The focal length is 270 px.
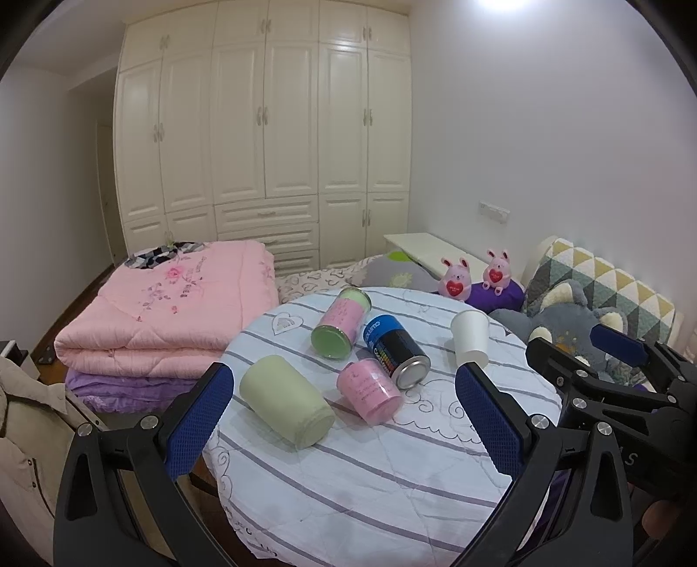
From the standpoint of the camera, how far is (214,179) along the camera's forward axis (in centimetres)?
166.2

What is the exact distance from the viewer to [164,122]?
1.336m

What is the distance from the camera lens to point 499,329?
0.478 m

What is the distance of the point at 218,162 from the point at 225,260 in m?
0.896

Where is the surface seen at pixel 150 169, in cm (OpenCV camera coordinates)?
(-139.9, -85.9, 144.7)

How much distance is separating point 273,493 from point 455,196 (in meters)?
1.828

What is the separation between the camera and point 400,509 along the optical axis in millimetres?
198

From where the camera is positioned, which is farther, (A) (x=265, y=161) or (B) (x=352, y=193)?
(B) (x=352, y=193)

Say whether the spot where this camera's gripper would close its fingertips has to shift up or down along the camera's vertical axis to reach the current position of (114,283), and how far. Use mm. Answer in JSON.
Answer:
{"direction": "up", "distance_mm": 53}

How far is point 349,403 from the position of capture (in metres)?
0.338

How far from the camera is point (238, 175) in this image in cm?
170.6

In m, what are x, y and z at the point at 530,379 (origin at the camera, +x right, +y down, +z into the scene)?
(0.312, 0.153, 0.347)

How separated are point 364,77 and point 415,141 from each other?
674 mm

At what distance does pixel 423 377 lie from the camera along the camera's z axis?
35.9 cm

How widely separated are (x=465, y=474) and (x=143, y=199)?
7.367 feet

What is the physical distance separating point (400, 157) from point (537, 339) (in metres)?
2.205

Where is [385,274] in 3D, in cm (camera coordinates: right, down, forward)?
(22.5, -6.5, 140.0)

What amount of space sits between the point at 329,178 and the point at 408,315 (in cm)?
166.3

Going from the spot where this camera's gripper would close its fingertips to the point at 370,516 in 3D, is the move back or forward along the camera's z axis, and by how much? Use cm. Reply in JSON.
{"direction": "forward", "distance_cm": 6.2}

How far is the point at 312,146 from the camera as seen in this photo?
5.827 feet

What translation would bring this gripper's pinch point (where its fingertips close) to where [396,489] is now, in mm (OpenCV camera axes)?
(57, 179, 91)

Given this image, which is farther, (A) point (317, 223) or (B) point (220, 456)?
(A) point (317, 223)

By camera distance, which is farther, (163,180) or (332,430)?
(163,180)

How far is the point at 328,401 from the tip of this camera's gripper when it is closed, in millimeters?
242

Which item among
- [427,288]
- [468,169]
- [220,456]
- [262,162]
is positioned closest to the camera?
[220,456]

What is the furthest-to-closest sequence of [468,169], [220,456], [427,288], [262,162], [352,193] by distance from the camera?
1. [352,193]
2. [262,162]
3. [468,169]
4. [427,288]
5. [220,456]

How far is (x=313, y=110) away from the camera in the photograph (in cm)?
165.2
